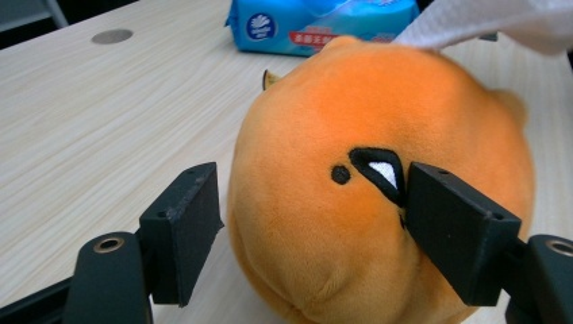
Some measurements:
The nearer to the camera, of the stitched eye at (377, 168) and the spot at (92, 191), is the stitched eye at (377, 168).
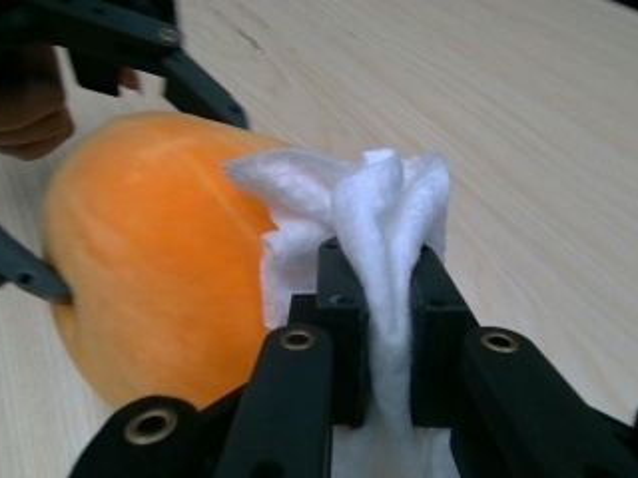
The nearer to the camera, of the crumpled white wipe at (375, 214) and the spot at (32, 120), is the crumpled white wipe at (375, 214).
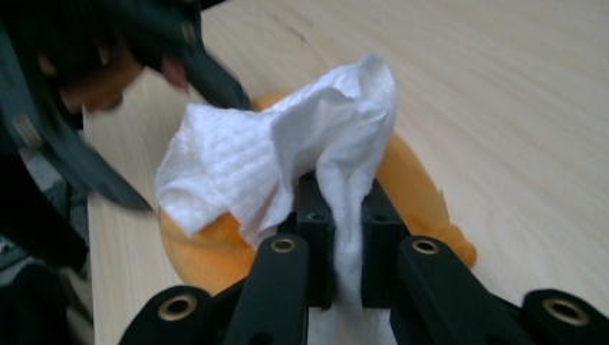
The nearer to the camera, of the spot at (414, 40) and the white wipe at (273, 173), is the white wipe at (273, 173).
